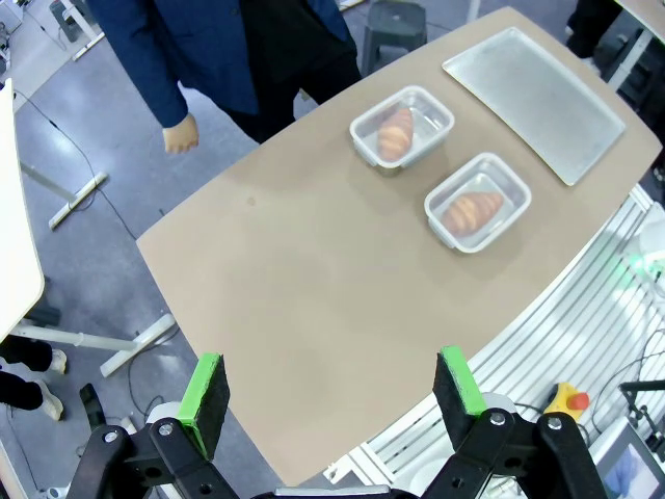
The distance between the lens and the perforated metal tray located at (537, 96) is thirty inches.
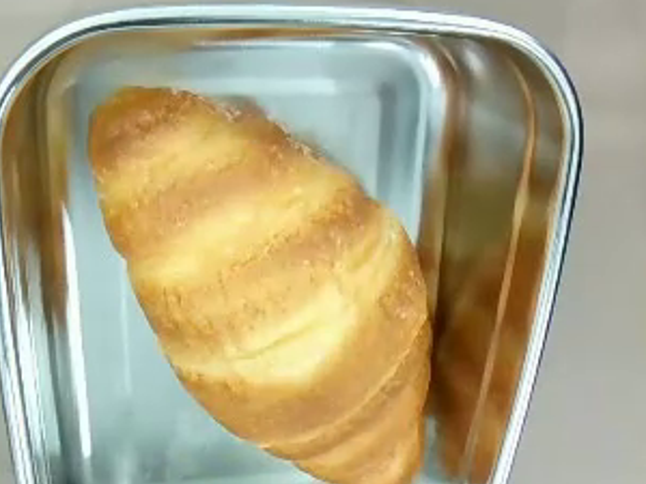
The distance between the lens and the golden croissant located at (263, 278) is seven inches.
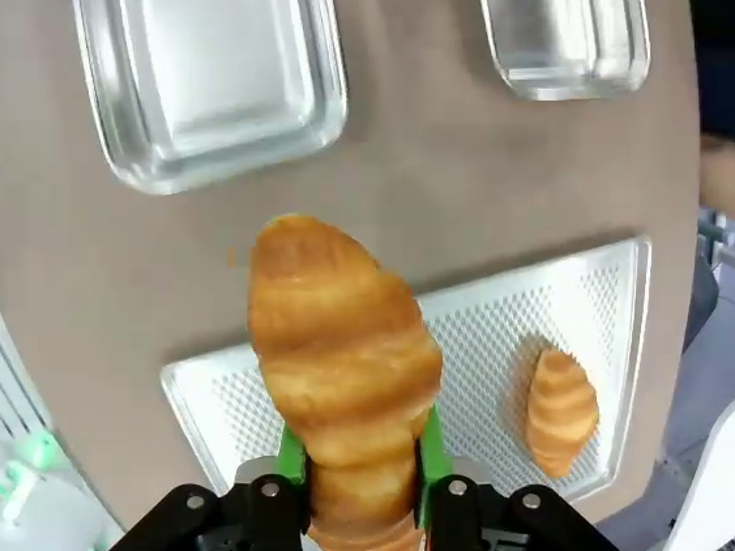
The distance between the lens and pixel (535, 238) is fourteen inches.
